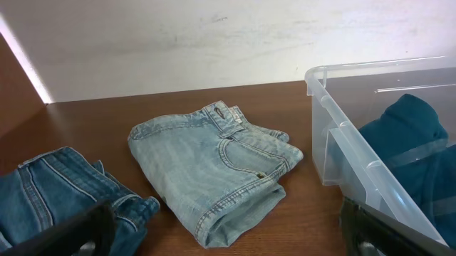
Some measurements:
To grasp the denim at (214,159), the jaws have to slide left.
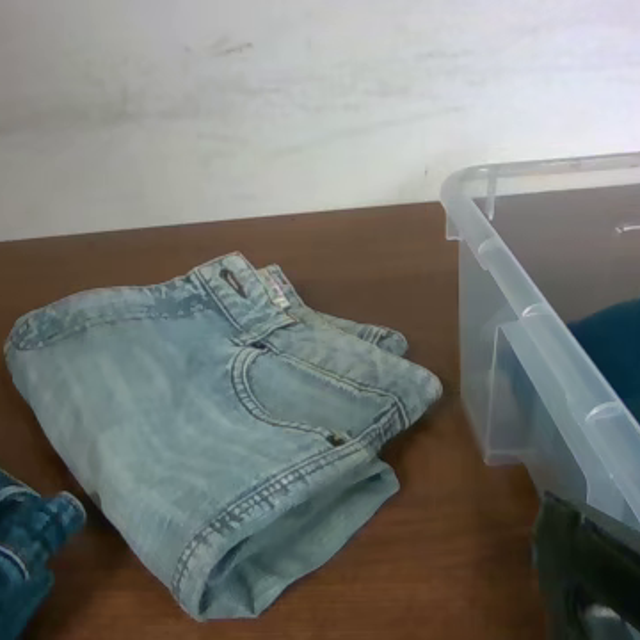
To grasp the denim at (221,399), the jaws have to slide left.
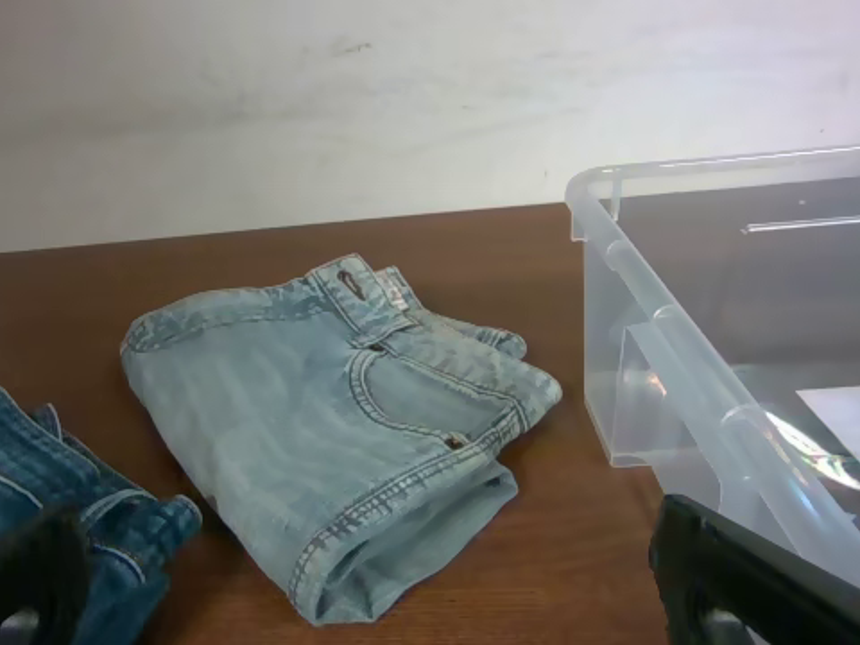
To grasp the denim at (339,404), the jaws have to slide left.
